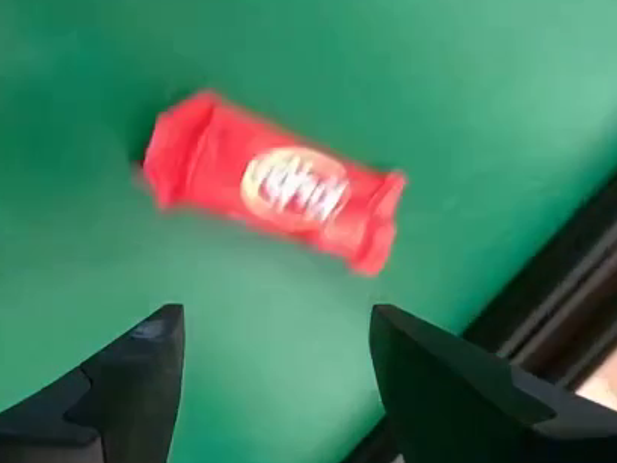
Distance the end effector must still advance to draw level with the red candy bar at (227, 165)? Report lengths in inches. Something like 2.6 in.
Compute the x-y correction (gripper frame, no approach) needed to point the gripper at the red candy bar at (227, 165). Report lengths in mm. You'd move 17 mm left and 25 mm up.
